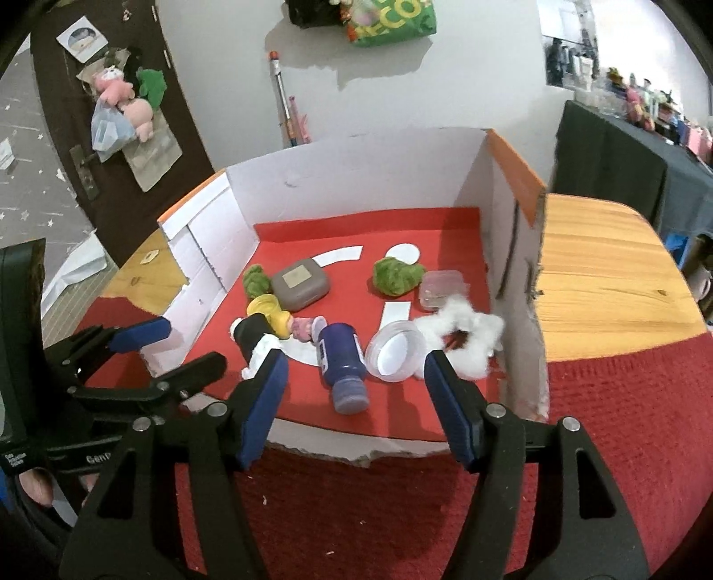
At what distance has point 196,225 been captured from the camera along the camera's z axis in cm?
23.3

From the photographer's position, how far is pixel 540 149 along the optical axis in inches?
35.74

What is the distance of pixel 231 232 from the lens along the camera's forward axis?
28.5cm

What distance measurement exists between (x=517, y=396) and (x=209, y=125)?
5.451ft

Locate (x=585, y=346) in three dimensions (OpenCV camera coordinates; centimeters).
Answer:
(17.3, 4.6, 14.8)

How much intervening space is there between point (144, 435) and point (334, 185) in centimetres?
25.6

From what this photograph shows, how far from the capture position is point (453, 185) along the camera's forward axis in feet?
0.746

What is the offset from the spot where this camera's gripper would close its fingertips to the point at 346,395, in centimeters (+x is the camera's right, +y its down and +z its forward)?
(-0.6, 2.4, 1.4)

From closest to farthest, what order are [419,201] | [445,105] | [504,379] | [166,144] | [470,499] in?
1. [470,499]
2. [504,379]
3. [419,201]
4. [445,105]
5. [166,144]

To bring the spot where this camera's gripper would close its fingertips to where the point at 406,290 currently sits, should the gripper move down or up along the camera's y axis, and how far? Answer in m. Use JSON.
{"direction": "up", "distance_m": 0.032}

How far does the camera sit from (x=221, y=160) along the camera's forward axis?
1332 mm

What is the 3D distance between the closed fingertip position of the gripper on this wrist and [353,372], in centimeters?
2.9

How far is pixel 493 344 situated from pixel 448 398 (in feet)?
0.286

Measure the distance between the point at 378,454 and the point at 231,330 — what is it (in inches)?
5.76

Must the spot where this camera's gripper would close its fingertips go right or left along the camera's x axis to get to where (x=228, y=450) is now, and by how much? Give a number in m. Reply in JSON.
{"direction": "left", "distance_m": 0.035}

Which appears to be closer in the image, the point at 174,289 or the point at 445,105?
the point at 174,289

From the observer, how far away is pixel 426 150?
0.214 meters

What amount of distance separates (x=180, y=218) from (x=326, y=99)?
1.088 metres

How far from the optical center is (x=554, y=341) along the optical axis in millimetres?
161

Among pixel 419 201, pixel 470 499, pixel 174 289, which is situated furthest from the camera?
pixel 174 289

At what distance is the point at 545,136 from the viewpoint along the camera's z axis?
85.8 cm

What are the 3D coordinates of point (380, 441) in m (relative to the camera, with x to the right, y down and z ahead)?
(0.014, 0.088, 0.137)

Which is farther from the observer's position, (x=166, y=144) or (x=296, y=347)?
(x=166, y=144)

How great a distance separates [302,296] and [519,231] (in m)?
0.170

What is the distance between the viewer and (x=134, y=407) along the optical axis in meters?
0.086

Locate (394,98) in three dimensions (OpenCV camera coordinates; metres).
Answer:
(0.164, -0.771, 0.943)

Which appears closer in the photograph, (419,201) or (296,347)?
(296,347)
